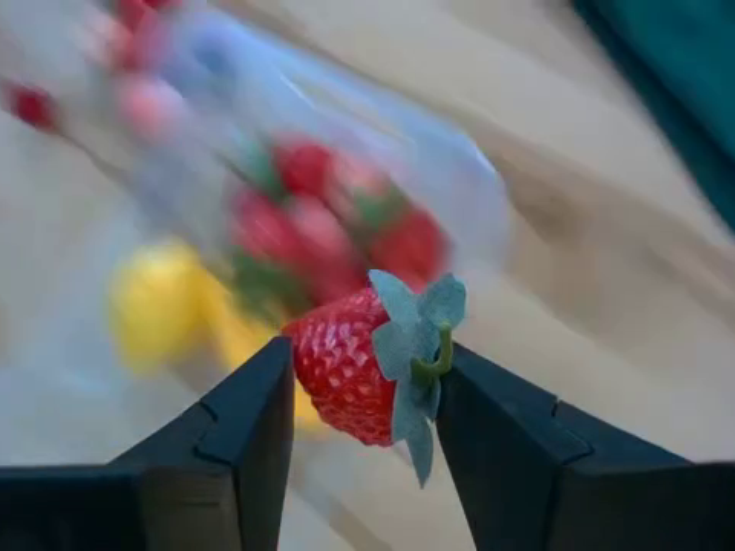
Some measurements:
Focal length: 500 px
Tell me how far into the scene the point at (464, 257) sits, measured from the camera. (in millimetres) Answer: 225
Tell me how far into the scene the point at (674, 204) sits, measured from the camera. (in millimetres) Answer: 212
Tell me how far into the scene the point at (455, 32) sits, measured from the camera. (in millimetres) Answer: 240
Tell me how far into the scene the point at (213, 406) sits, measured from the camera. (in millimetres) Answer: 71
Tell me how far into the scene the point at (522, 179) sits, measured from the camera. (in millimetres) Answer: 225
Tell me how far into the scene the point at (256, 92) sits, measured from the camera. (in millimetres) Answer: 256
